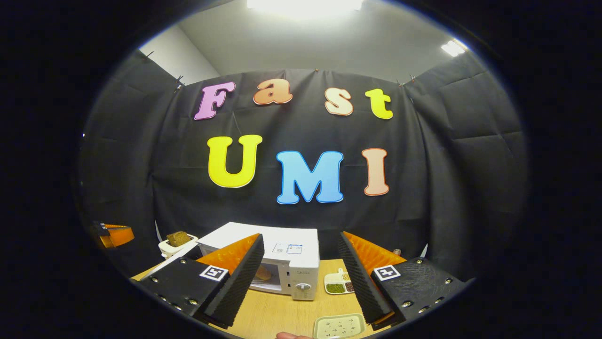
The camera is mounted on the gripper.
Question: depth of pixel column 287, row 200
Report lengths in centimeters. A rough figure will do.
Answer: Along the camera's viewing axis, pixel column 287, row 200 is 73 centimeters out.

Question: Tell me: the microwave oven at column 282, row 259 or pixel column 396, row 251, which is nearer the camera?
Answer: From the camera's viewpoint, the closer of the microwave oven at column 282, row 259 and pixel column 396, row 251 is the microwave oven at column 282, row 259.

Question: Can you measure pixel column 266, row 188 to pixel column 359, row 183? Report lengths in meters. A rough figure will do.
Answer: The actual distance between pixel column 266, row 188 and pixel column 359, row 183 is close to 0.48 meters.

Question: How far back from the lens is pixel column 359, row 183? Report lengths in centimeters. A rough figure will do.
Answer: Looking through the camera, pixel column 359, row 183 is about 75 centimeters away.

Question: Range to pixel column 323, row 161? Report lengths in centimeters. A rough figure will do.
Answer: Seen from the camera, pixel column 323, row 161 lies at a depth of 74 centimeters.

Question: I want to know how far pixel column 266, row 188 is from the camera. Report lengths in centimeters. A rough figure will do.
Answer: Along the camera's viewing axis, pixel column 266, row 188 is 72 centimeters out.

